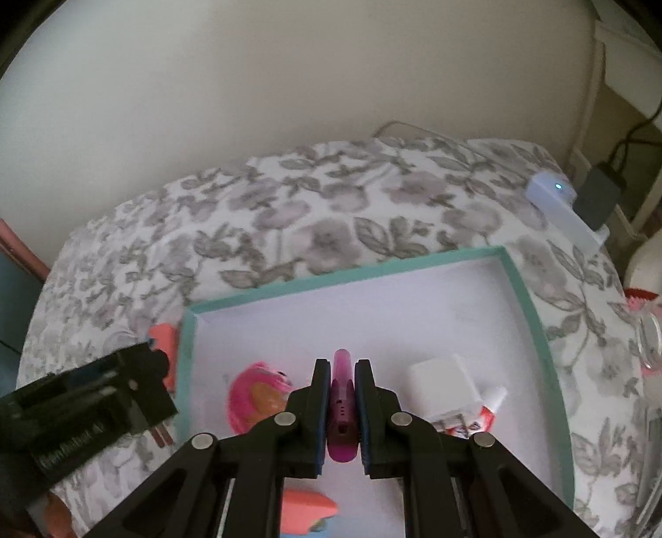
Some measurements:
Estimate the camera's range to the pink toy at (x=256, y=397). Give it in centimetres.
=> I'd estimate 14.1 cm.
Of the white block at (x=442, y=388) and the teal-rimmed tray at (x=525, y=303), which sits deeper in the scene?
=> That's the teal-rimmed tray.
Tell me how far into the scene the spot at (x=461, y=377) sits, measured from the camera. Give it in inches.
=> The camera is 5.6 in from the spot at (x=461, y=377).
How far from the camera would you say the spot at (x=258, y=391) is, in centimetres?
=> I'd estimate 14.3 cm.
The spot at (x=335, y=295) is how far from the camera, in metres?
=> Roughly 0.228 m.
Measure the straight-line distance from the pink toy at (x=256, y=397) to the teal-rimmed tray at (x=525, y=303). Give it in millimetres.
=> Roughly 205 mm.
